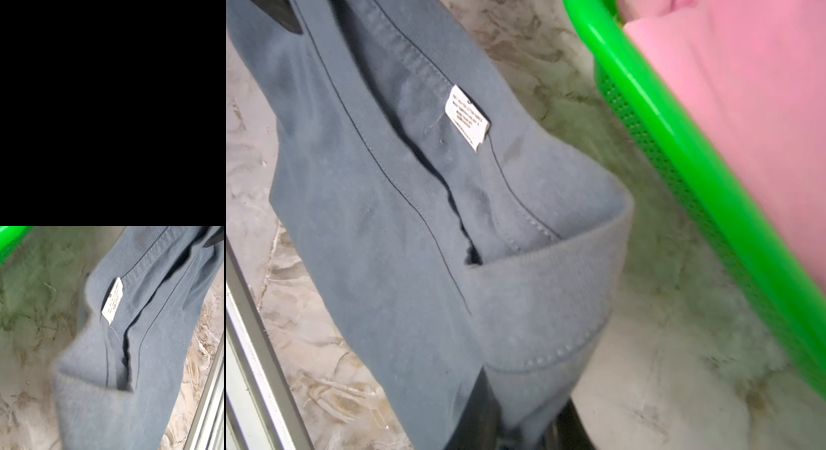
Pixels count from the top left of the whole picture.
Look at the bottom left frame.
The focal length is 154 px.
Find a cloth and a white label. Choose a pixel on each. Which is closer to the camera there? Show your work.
Cloth: at (127, 337), depth ≈ 17.7 cm
White label: at (112, 299), depth ≈ 12.0 cm
Comparison: 12.0 < 17.7
Closer: white label
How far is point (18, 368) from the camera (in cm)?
16.3
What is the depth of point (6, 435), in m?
0.155
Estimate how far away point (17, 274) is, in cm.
16.9
